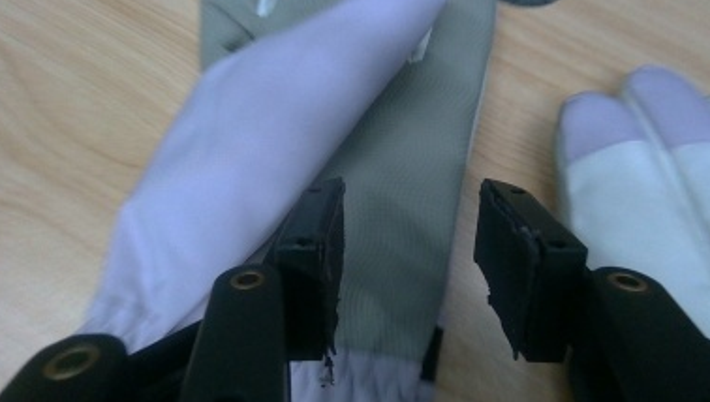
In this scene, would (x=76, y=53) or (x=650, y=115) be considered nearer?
(x=650, y=115)

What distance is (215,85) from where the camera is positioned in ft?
0.381

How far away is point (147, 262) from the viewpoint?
97mm

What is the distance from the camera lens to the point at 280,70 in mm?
106

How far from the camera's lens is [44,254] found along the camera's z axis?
149 millimetres

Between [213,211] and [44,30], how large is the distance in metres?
0.150

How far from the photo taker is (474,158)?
16.0 centimetres

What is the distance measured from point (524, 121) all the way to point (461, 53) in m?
0.038

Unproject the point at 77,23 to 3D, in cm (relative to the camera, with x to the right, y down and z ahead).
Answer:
(-12.0, -7.7, 18.0)

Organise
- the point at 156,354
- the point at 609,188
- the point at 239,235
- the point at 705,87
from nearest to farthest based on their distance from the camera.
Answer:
the point at 156,354 → the point at 239,235 → the point at 609,188 → the point at 705,87

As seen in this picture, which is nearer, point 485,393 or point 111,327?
point 111,327

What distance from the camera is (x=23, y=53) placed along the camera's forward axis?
0.175m

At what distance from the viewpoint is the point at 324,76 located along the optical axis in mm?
104

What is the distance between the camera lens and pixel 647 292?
0.063 m

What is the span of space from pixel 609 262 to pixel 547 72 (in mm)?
94

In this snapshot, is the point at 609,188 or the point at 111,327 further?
the point at 609,188

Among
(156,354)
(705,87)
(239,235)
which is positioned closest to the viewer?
(156,354)

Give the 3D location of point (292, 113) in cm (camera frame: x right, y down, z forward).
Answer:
(-1.5, -2.2, 10.2)

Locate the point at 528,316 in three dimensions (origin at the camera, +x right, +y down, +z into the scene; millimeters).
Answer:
(31, 21, 72)

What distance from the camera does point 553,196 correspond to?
0.155m

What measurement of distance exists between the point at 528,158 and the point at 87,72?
18.4cm

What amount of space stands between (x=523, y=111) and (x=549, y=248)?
11.3cm

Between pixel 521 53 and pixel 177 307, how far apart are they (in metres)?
0.165
